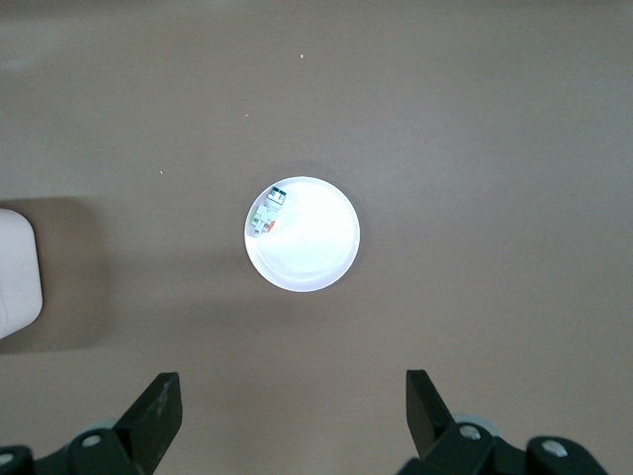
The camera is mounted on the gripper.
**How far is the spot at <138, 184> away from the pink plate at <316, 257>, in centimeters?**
31.6 cm.

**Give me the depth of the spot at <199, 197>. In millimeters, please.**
627 mm.

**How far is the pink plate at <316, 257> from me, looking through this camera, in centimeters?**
62.9 cm.

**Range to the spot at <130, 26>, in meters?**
0.607 m.

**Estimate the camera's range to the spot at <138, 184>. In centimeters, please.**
62.6 cm.

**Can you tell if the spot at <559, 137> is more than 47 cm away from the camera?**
Yep.

